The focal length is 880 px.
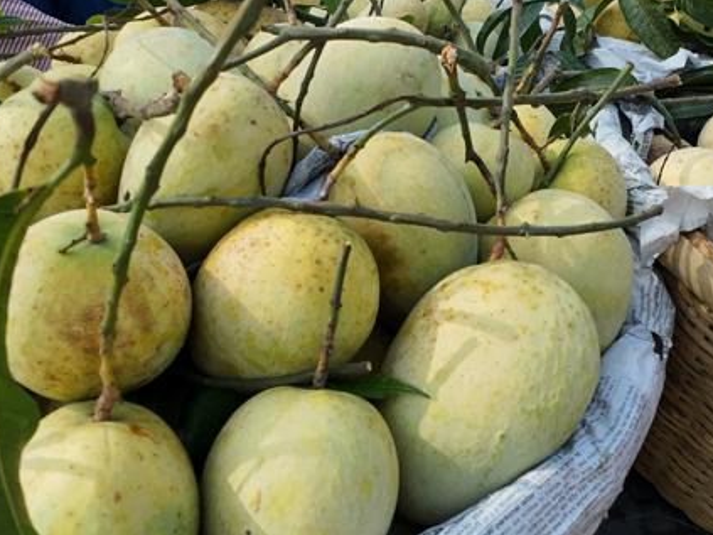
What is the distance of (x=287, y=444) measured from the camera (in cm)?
87

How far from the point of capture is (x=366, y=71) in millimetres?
1318

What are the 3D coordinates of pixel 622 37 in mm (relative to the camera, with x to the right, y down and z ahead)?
(665, -567, 2174)

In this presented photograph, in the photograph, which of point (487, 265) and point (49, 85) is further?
point (487, 265)

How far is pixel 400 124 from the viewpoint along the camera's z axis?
1.32 m

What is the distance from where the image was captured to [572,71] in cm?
167

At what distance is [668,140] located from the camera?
1706mm

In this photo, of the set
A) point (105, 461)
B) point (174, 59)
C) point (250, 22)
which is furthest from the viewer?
point (174, 59)

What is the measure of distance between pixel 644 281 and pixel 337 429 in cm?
59

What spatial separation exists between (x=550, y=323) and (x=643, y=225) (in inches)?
14.3

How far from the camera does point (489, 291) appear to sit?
39.7 inches

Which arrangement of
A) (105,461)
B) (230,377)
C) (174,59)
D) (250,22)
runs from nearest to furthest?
(250,22)
(105,461)
(230,377)
(174,59)

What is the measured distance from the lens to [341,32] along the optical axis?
89cm

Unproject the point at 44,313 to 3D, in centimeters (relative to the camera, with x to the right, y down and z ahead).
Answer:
(-30, 5, 88)

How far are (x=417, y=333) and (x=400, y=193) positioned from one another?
179mm

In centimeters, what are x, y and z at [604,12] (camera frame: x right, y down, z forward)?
(61, -62, 215)

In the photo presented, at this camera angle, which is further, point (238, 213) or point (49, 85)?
point (238, 213)

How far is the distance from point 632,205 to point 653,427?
0.36m

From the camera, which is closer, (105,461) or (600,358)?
(105,461)

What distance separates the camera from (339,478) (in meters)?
0.85

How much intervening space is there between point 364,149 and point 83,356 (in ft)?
1.44

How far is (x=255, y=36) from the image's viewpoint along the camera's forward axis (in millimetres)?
1456

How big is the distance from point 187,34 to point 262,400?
0.62 meters
